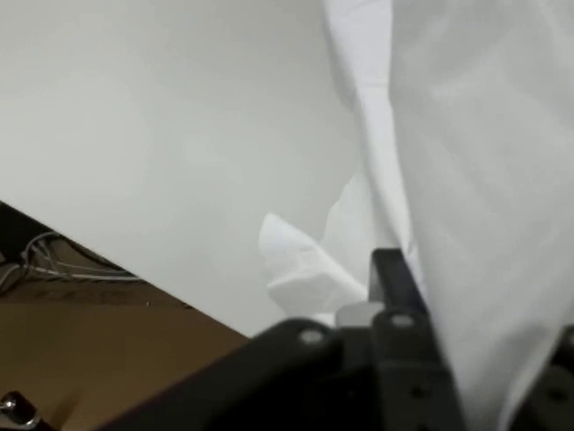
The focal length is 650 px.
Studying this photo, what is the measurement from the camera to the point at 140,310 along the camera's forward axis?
1098 mm

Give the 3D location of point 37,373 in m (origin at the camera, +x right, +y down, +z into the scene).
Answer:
(-0.371, 0.235, 0.970)

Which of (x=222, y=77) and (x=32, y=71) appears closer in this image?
(x=222, y=77)

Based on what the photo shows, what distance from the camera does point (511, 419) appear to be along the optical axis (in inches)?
3.85

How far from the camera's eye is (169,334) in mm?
1031

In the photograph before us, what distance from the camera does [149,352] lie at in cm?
99.0

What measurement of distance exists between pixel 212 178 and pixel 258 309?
0.094 metres

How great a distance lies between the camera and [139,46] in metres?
0.380

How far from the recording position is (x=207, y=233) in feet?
1.378

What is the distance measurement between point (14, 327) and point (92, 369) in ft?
0.755

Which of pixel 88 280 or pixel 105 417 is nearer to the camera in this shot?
pixel 105 417

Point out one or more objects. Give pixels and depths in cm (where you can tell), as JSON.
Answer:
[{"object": "cardboard box", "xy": [52, 354], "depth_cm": 101.5}, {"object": "held tissue", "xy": [541, 78]}]

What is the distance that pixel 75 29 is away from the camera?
38.8cm

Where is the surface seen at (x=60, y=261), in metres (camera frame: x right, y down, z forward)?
(-0.453, 0.091, 1.301)

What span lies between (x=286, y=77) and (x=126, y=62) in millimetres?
99

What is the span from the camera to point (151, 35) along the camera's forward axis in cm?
37.5

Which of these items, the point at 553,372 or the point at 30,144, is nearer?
the point at 553,372

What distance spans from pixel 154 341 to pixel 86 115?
2.170ft
